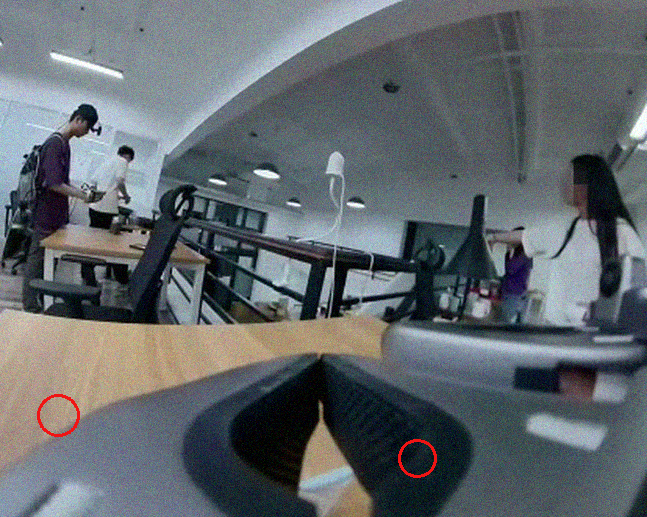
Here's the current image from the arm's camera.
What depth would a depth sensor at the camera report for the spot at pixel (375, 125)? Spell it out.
three hundred seventy-eight centimetres

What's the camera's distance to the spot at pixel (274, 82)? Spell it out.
one hundred forty-one centimetres

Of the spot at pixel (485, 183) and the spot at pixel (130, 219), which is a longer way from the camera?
the spot at pixel (485, 183)

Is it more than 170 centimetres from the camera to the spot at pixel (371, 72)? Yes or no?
yes

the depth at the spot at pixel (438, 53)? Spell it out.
two hundred centimetres

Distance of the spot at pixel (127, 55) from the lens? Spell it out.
two hundred twenty-five centimetres

